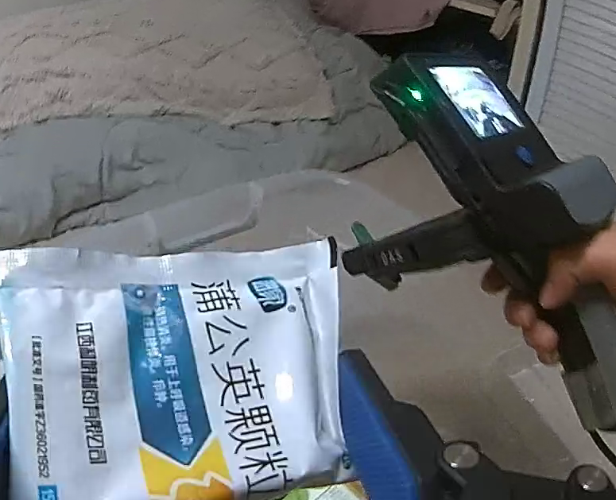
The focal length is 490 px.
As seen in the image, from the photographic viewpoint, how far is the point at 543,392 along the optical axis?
532mm

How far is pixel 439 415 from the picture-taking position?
48.2 centimetres

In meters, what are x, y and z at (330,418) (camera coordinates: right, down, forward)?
(0.006, 0.039, 0.109)

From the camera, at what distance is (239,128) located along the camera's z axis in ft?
2.83

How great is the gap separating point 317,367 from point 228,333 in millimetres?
23

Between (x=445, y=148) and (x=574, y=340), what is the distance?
112mm

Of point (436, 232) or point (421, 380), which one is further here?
point (421, 380)

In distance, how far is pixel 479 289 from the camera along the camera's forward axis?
2.295 ft

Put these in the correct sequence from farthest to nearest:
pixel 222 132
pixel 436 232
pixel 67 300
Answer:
pixel 222 132
pixel 436 232
pixel 67 300

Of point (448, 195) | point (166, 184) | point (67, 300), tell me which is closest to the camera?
point (67, 300)

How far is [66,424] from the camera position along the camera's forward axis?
0.08 meters

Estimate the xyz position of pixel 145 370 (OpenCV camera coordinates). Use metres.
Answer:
(-0.033, 0.026, 0.096)

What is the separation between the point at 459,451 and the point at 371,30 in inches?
49.41

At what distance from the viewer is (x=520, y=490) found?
7.7 centimetres

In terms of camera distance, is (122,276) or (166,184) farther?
(166,184)

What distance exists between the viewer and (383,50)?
1276mm

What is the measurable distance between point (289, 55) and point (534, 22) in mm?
552

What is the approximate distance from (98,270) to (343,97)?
943 mm

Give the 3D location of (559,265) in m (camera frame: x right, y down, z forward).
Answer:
(0.105, 0.007, 0.183)

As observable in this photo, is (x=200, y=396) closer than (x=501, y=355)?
Yes

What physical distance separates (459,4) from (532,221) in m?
1.03

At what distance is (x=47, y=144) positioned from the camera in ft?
2.02

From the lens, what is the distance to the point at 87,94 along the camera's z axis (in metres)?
0.68
